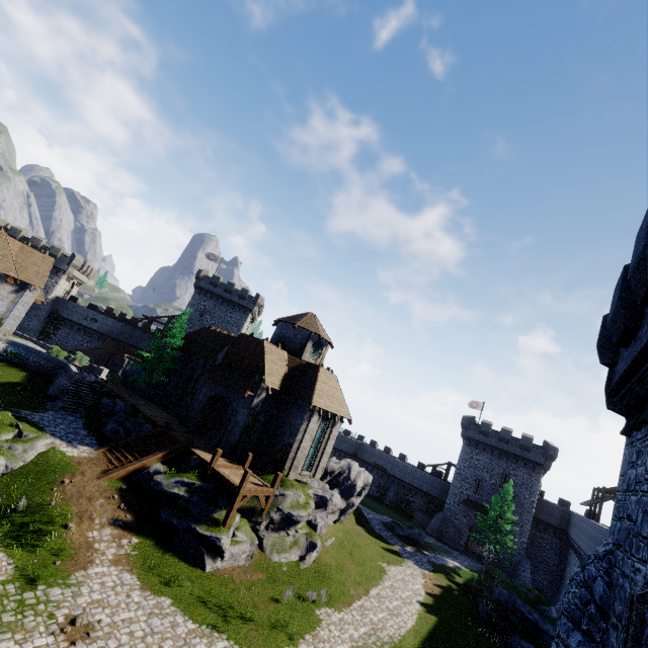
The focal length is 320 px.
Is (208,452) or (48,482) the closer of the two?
(48,482)

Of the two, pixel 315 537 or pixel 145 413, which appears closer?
pixel 315 537

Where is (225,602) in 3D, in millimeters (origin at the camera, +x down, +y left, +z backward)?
(13250, 4689, -15391)

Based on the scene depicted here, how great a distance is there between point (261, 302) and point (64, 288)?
30.8 m

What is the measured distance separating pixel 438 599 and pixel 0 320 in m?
45.6

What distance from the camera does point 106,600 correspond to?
12828 millimetres

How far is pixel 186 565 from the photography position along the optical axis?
1677 cm

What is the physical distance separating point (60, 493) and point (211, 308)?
39.3 metres

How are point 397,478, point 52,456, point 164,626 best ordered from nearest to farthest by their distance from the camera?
point 164,626
point 52,456
point 397,478

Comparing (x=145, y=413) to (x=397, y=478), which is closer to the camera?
(x=145, y=413)

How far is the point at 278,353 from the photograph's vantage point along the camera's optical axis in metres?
27.7

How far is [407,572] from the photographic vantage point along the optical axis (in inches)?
1115

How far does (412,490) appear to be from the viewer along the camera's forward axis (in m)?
51.7

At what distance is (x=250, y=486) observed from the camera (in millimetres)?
20156

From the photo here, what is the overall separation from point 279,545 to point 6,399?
21.6m

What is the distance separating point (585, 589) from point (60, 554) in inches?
756

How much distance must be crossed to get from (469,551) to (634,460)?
45241 mm

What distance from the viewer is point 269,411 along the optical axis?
26344mm

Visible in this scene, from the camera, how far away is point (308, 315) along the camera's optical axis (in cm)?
3203

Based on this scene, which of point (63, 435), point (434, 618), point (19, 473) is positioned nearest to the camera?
point (19, 473)

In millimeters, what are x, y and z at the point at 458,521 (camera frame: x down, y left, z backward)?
(26996, -18296, -44188)

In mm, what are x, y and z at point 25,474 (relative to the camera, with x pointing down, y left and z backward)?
(7824, 15516, -16859)

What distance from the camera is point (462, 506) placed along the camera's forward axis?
147 ft
